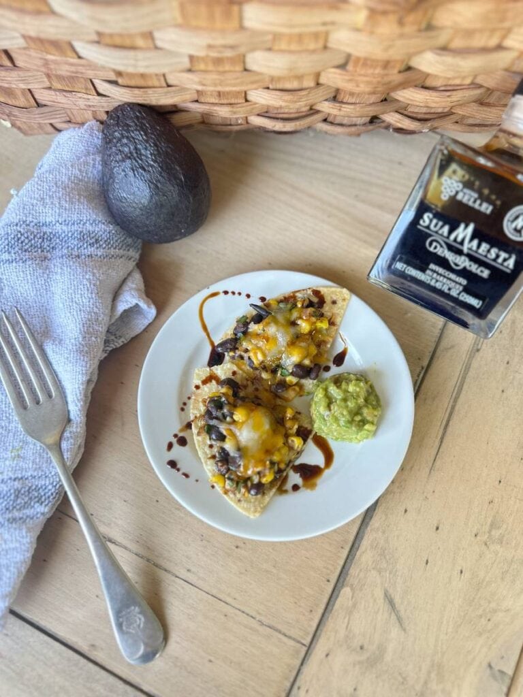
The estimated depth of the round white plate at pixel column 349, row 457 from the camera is 46.2 centimetres.
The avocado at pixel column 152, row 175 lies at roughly 45.7 centimetres from the camera.
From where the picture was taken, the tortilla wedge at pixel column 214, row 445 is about 46.4 centimetres away.
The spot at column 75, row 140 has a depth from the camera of 49.3 centimetres.
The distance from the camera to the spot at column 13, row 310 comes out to 48.2 centimetres.
